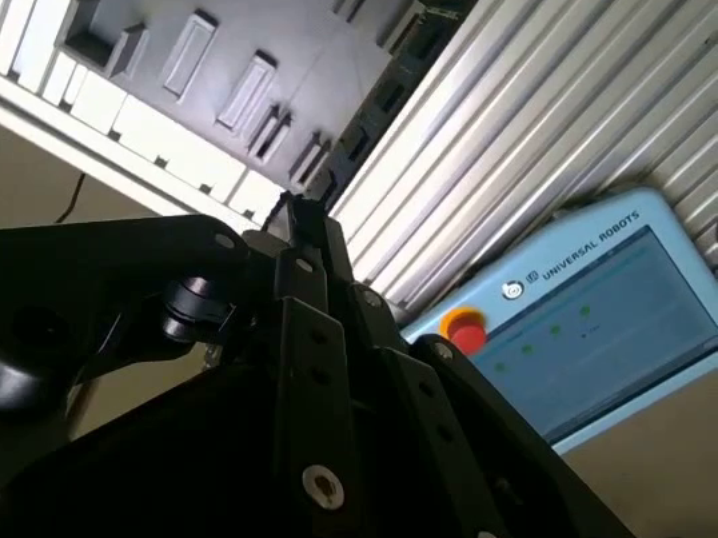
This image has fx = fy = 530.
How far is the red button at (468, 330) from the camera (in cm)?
41.2
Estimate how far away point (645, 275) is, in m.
0.413
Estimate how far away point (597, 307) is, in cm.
42.9
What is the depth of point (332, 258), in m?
0.135
